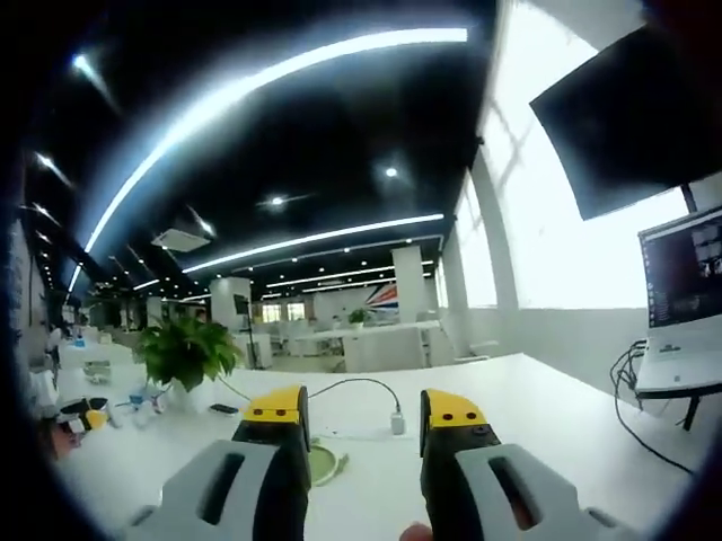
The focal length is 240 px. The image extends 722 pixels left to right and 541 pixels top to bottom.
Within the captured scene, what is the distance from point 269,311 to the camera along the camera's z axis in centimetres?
534.1

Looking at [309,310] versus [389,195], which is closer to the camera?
[389,195]

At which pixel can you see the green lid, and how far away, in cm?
(325,462), 35.4 cm

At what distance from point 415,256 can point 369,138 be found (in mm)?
3567

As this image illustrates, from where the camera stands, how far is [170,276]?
4453 mm

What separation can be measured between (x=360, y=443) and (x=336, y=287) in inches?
205.94

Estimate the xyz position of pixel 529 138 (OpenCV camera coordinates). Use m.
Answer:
(1.053, -0.960, 1.175)

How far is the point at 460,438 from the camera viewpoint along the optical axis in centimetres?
6.3

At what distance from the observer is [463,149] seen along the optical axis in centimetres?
262.3

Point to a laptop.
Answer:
[683,299]

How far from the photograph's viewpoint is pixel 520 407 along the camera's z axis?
17.76 inches

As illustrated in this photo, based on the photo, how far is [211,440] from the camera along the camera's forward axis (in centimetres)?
37.7

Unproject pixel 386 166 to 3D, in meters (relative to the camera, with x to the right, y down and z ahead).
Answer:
(0.141, -1.485, 2.926)

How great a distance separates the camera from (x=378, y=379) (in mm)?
959

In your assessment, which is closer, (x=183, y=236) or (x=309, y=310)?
(x=183, y=236)

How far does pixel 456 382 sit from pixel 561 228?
1109 mm

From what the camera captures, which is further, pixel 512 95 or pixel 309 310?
pixel 309 310

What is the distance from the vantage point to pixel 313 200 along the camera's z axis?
346.9 cm

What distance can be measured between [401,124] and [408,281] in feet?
12.34
